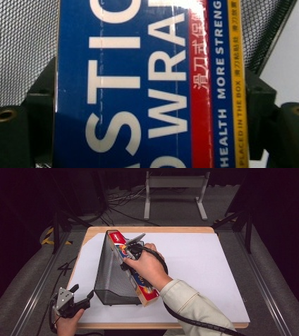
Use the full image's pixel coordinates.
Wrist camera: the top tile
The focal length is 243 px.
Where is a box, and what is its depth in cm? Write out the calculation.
Position in the image: (145, 56)
Endpoints: (58, 51), (241, 51)
Apparent size = 241 - 58 = 183 px
Physical size ≈ 4.4 cm
Depth = focal length · physical size / apparent size = 243 · 4.4 / 183 = 5.8 cm
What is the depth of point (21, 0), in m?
0.280
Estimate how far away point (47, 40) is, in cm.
26.3
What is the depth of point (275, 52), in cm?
21.3
